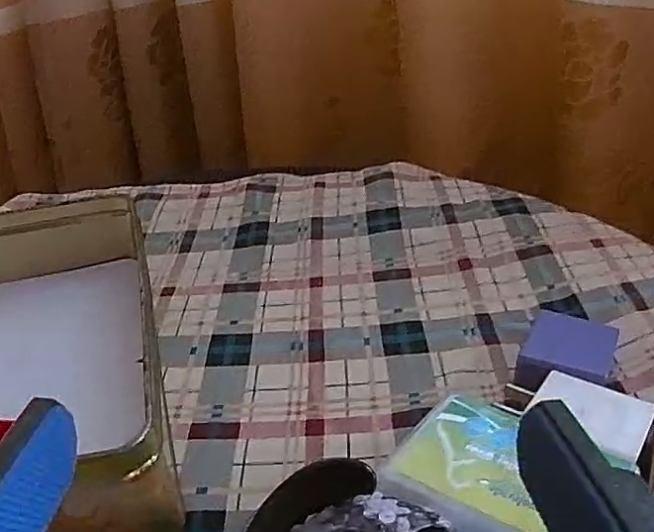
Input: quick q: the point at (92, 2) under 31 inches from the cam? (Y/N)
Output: Y
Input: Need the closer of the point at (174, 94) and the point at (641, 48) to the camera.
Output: the point at (641, 48)
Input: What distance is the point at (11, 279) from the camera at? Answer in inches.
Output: 12.9 inches
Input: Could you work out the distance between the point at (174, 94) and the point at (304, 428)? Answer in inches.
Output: 19.0 inches
